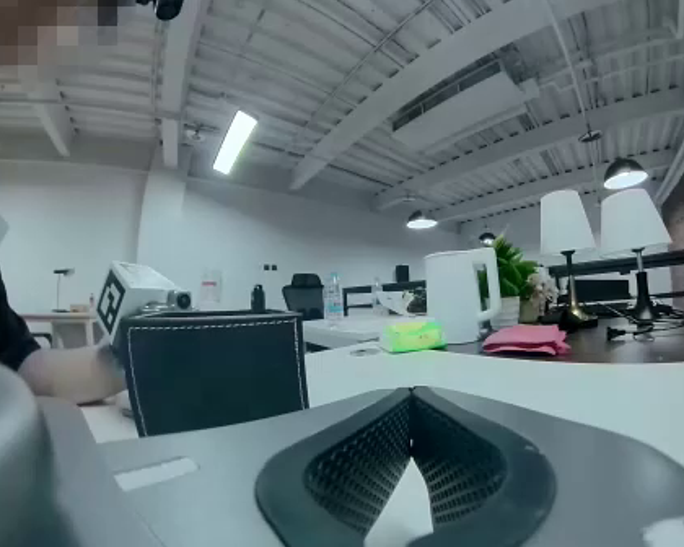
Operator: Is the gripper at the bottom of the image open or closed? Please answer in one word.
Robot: Closed
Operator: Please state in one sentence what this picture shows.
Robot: A wide-angle view over a gripper shows a white table in an office with a black stitched box, a white pitcher or kettle, a bright green package, a folded pink cloth, a green plant and two white-shaded lamps, while a person's arm is visible at the left.
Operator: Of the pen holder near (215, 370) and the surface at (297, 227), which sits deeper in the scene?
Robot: It's the surface at (297, 227).
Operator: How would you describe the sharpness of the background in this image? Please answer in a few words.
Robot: Somewhat soft and grainy.
